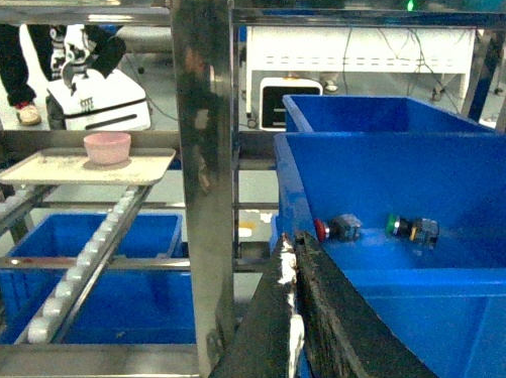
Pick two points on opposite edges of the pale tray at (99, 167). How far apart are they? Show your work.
True size: about 36.1 cm
Endpoints: (11, 167), (167, 167)
Size in the image = 167 - 11 = 156 px
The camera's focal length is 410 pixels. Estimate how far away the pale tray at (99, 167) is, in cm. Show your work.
Depth = focal length * true size / size in the image = 410 * 36.1 / 156 = 94.9 cm
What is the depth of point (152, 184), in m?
0.924
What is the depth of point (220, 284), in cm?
36.0
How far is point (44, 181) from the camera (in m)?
0.905
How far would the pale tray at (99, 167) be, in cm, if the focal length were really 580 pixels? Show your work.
Depth = focal length * true size / size in the image = 580 * 36.1 / 156 = 134.2 cm
